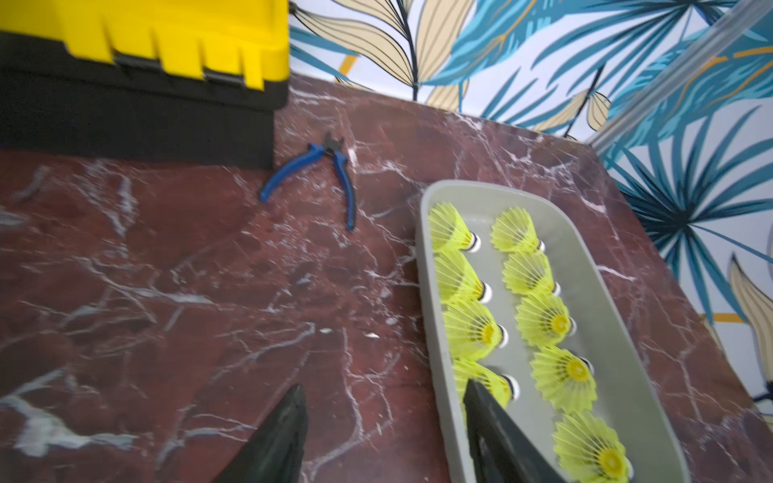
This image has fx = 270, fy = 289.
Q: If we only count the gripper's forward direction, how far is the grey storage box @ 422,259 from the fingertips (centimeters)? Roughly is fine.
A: Roughly 20 cm
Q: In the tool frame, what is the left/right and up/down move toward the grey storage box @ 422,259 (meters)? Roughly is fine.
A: Right 0.04 m and down 0.07 m
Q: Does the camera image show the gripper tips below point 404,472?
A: No
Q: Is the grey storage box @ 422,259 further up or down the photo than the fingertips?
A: Up
